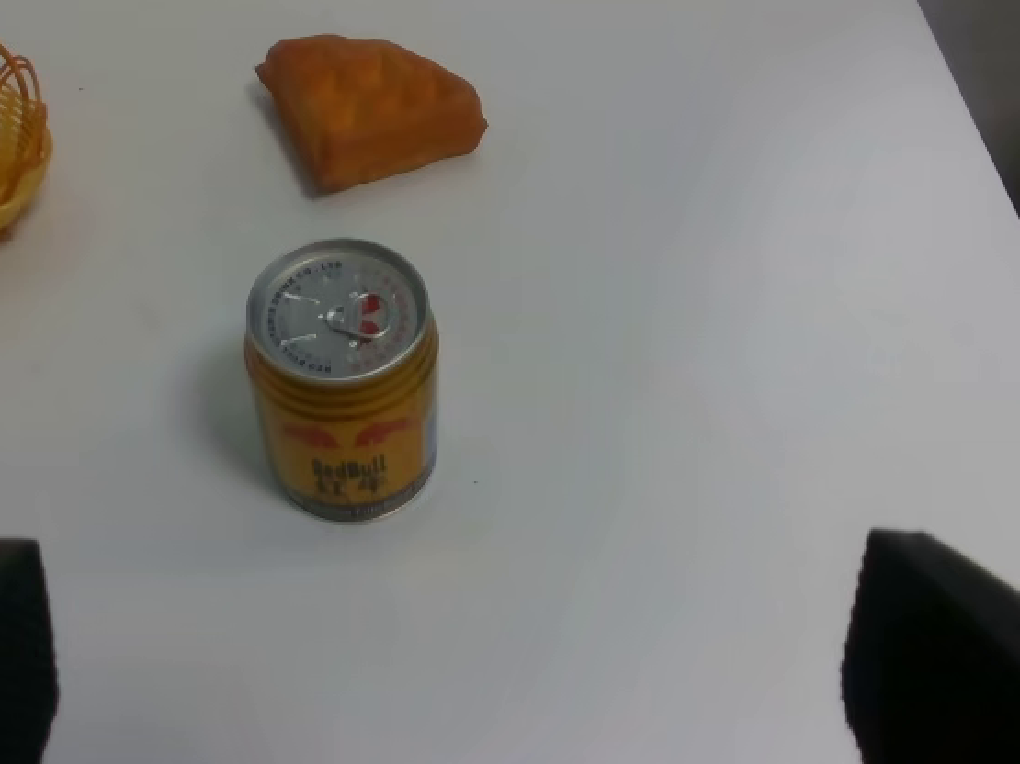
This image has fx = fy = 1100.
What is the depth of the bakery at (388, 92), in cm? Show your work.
Actual span ≈ 8.5 cm
Opposite edges: (280, 125), (454, 73)
Apparent span = √((454 − 280)² + (125 − 73)²) = 182 px
Depth = focal length × actual span / apparent span = 1100 × 8.5 / 182 = 51.4 cm
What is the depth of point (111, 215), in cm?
50.3
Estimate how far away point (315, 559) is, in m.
0.400
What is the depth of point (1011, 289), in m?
0.483
